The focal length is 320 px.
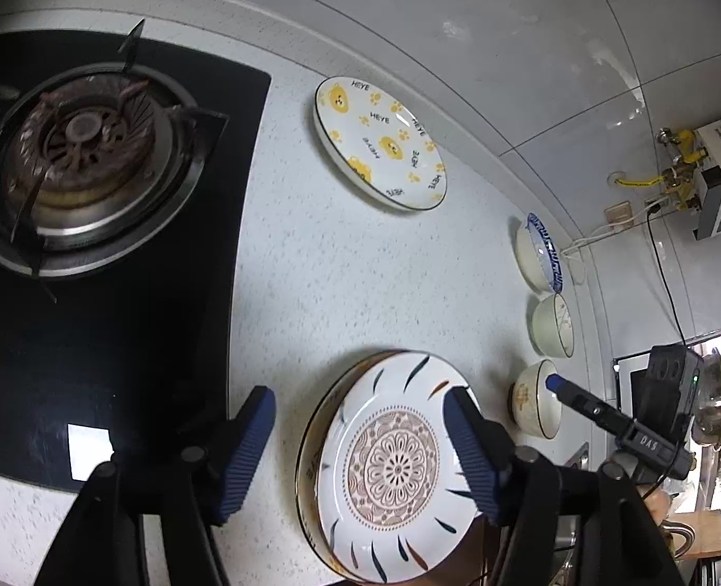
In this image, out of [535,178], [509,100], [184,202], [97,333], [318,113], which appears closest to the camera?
[97,333]

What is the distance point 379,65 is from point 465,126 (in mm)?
191

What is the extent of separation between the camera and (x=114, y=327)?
6.00 inches

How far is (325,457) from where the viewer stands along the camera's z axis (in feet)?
0.644

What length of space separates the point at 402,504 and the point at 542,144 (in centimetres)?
60.1

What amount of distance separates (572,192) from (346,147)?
612 mm

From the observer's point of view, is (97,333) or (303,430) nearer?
(97,333)

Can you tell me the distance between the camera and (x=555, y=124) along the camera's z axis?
421 mm

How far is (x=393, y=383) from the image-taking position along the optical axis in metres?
0.254

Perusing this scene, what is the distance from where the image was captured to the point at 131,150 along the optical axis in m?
0.160

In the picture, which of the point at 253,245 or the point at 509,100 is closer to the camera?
the point at 253,245

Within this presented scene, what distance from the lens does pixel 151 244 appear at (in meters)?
0.182

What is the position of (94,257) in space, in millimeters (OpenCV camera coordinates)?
(-166, -24, 149)

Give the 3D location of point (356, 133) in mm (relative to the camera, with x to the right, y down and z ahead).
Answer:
(-4, -193, 353)

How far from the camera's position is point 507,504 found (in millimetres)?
61

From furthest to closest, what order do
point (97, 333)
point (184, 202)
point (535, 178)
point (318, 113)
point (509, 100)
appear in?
point (535, 178), point (509, 100), point (318, 113), point (184, 202), point (97, 333)

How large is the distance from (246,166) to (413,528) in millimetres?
345

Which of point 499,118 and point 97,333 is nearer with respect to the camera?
point 97,333

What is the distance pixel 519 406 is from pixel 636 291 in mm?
763

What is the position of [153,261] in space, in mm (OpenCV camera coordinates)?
(-138, -22, 180)

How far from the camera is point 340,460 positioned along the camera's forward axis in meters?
0.203

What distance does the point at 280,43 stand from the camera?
30.4 cm
